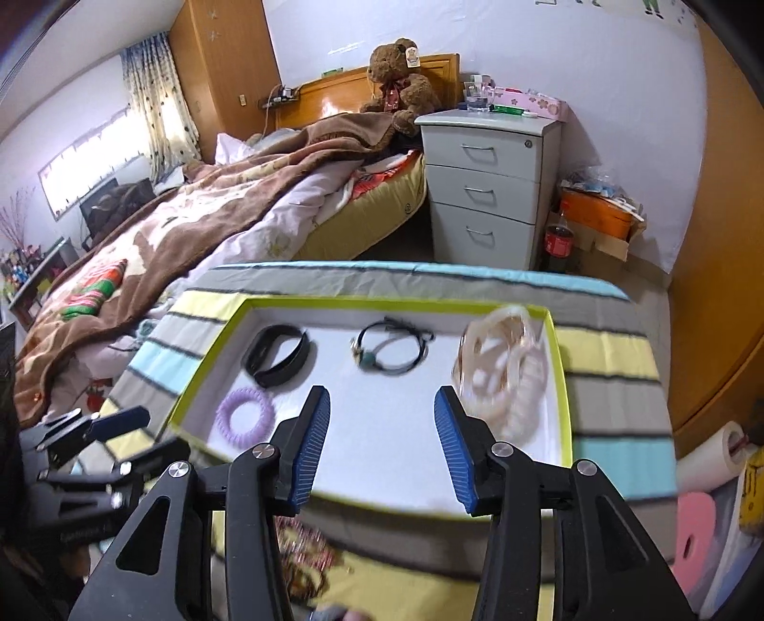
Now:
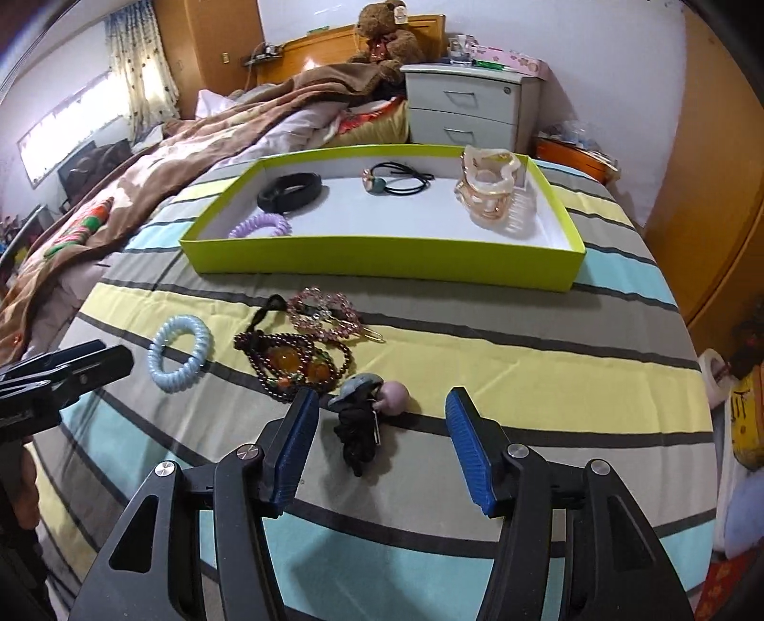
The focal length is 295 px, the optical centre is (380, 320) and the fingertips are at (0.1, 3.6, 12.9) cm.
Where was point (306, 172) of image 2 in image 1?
[293, 324]
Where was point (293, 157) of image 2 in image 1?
[281, 300]
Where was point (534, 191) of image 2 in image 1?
[546, 353]
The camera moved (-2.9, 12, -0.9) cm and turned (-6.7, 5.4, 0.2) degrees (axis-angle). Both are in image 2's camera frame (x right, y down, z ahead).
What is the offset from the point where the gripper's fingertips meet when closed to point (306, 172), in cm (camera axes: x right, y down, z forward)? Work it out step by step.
Same point in image 1: (293, 324)
Lens distortion: too large to triangulate
Depth by eye ≈ 27.1 cm
Right of the camera ≈ -7.7 cm
Down from the camera ≈ -15.4 cm
From the fingertips = (right, down, depth) − fingertips = (-7.7, -15.4, 27.1) − (0.1, 3.6, 12.9) = (-7.8, -19.0, 14.2) cm
Would the fingertips close on that exact spot? no
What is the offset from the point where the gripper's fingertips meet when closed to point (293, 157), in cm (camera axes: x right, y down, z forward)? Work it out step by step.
Same point in image 1: (281, 300)
Lens distortion: too large to triangulate
Depth by eye ≈ 26.2 cm
Right of the camera ≈ -8.9 cm
Down from the camera ≈ -16.9 cm
From the fingertips = (right, down, depth) − fingertips = (-8.9, -16.9, 26.2) − (0.1, 3.6, 12.9) = (-9.0, -20.5, 13.3) cm
Would the fingertips close on that exact spot? no
